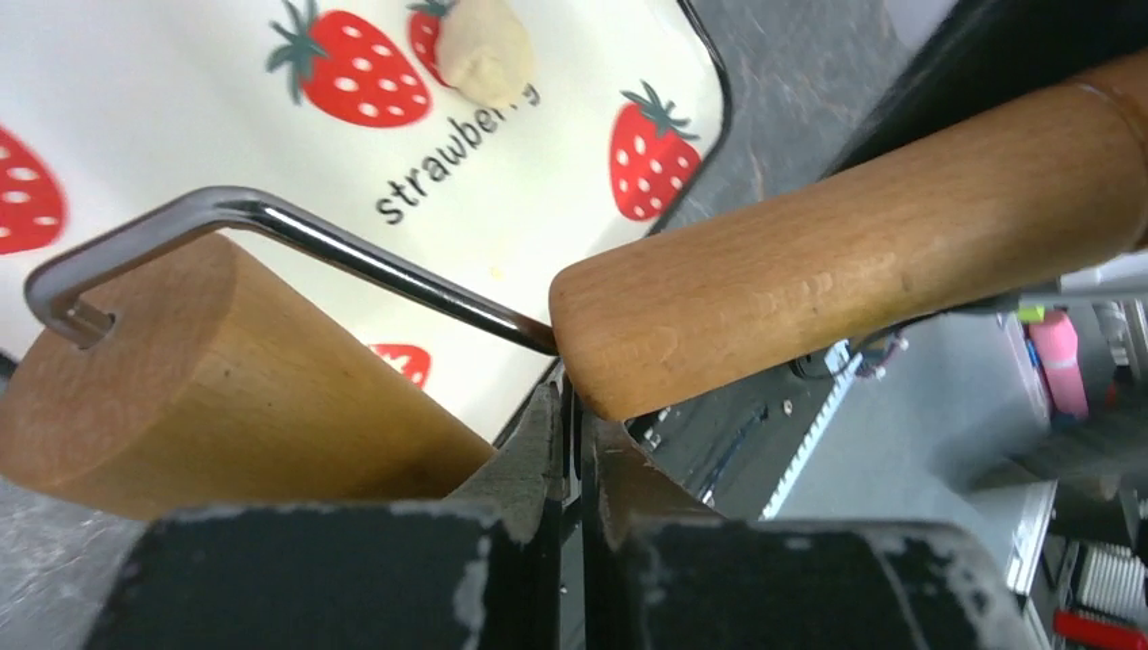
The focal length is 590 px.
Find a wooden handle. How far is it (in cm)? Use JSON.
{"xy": [1002, 203], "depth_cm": 8.1}
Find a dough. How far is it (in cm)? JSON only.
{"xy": [483, 50], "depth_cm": 24.9}
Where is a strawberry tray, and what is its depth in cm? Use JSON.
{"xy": [492, 192], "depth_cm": 27.9}
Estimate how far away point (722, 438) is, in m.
0.373
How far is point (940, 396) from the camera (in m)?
0.569
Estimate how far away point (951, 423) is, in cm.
58.3
